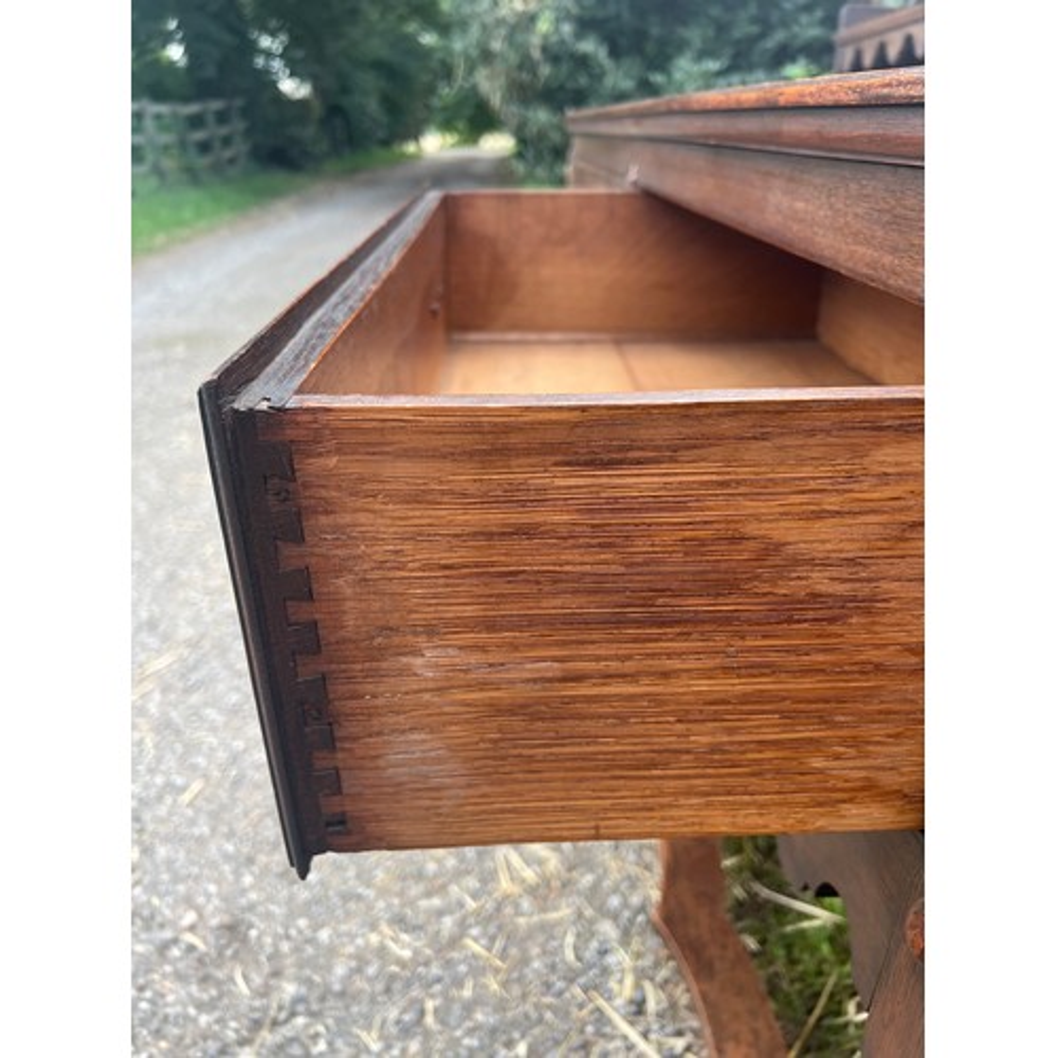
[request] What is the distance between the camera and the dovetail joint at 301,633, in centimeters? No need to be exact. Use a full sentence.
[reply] Along the camera's viewing axis, the dovetail joint at 301,633 is 37 cm out.
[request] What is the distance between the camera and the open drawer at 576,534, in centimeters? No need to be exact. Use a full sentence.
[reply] Along the camera's viewing axis, the open drawer at 576,534 is 36 cm out.
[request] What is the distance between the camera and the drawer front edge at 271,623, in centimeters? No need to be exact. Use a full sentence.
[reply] Along the camera's viewing axis, the drawer front edge at 271,623 is 37 cm out.
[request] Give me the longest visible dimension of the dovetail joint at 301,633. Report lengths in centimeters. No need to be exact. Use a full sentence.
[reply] Physically, the dovetail joint at 301,633 is about 10 cm in length.
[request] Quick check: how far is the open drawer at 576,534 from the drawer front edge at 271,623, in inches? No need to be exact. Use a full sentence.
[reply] From the open drawer at 576,534 to the drawer front edge at 271,623 it is 3 in.
